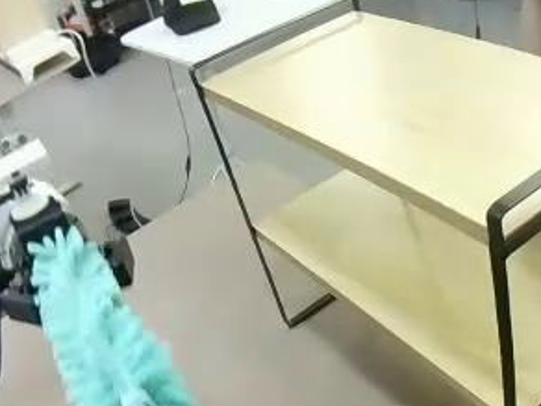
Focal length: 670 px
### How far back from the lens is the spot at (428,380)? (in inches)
27.9 in.

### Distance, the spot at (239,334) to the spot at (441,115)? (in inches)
18.7 in.

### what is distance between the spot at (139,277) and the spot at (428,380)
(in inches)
20.1 in.

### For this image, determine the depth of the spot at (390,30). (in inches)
26.0 in.

